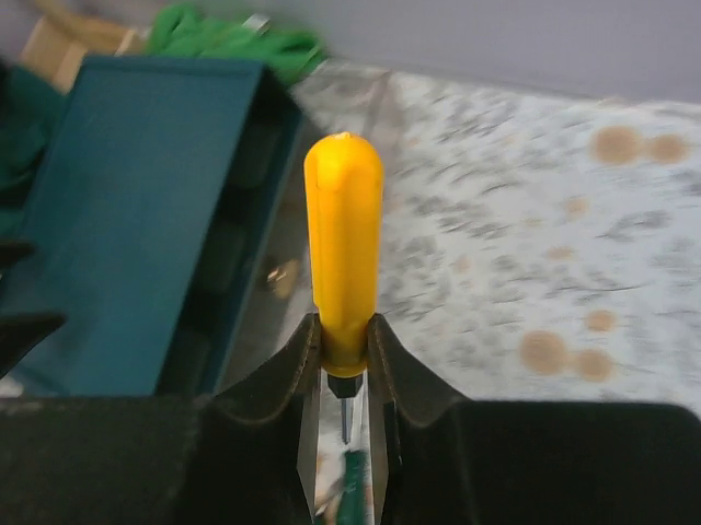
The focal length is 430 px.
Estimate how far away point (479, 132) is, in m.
0.446
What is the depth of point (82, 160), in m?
0.414
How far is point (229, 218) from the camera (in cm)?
42.0
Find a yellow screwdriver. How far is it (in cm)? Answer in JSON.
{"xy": [343, 241], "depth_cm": 10.9}
